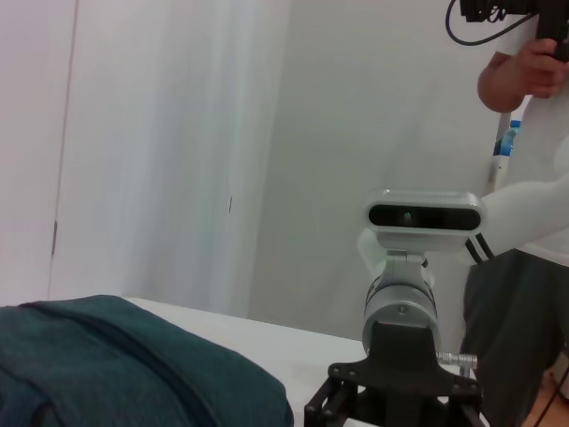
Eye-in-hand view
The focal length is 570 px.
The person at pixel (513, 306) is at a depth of 49.7 inches.
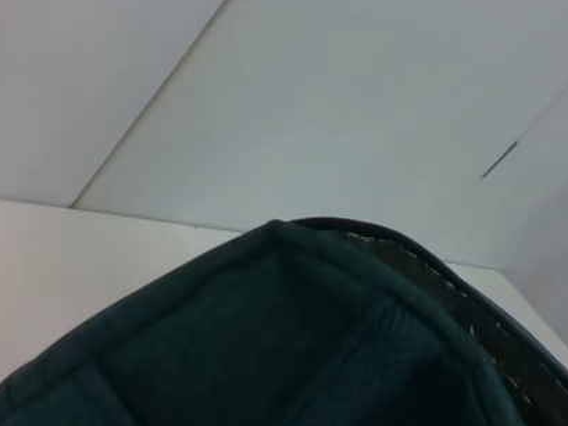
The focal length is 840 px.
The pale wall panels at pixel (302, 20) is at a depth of 18.1 inches.
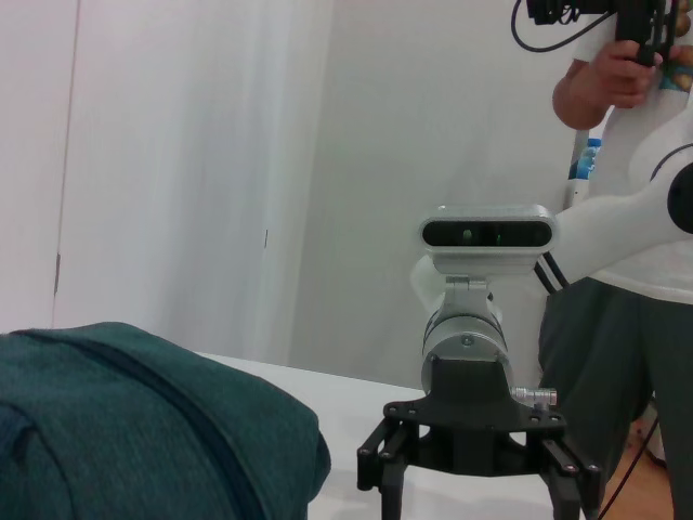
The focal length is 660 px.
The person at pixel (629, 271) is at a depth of 37.7 inches.
